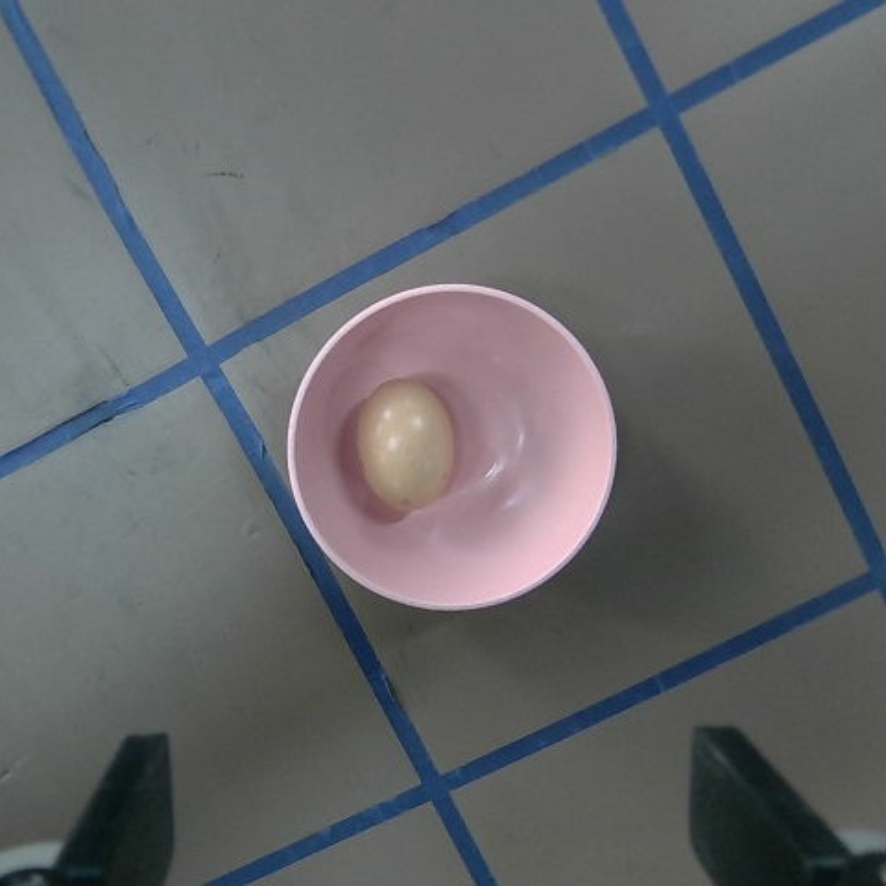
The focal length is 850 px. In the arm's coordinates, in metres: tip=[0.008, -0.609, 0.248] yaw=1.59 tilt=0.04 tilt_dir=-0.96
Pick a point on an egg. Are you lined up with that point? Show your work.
Egg: pixel (405, 447)
Going straight down, the gripper lands at: (400, 512)
Error right in the image ≈ 0.002 m
Error up in the image ≈ 0.030 m
Image right, in the arm's axes = (cos(yaw), sin(yaw)) = (cos(1.59), sin(1.59)) = (-0.019, 1.000)
Image up, in the arm's axes = (-sin(yaw), cos(yaw)) = (-1.000, -0.019)
Move = error right × image right + error up × image up = 0.002 × (-0.019, 1.000) + 0.030 × (-1.000, -0.019) = (-0.030, 0.001) m
New position = tip + move = (0.008, -0.609) + (-0.030, 0.001) = (-0.022, -0.608) m
Distance to move = √((-0.030)² + 0.001²) = 0.030 m
Lined up (within 0.02 m)? 0.030 ≥ 0.02, so no
